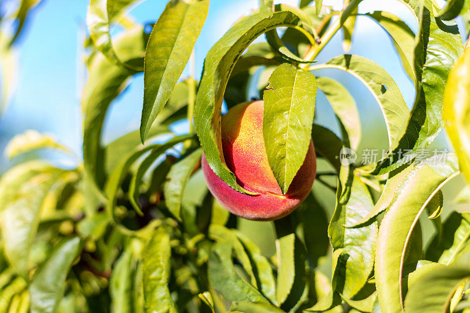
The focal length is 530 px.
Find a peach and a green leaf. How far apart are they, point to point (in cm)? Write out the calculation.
Peach: at (255, 169), depth ≈ 33.1 cm
Green leaf: at (221, 78), depth ≈ 30.4 cm
Offset in the image plane ≈ 5.7 cm
Depth offset = 33.1 − 30.4 = 2.7 cm
Straight-line distance = √(offset in the image plane² + depth offset²) = √(5.7² + 2.7²) = 6.3 cm
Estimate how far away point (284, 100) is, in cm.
30.3
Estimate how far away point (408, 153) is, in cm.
29.8
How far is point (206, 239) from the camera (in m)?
0.439
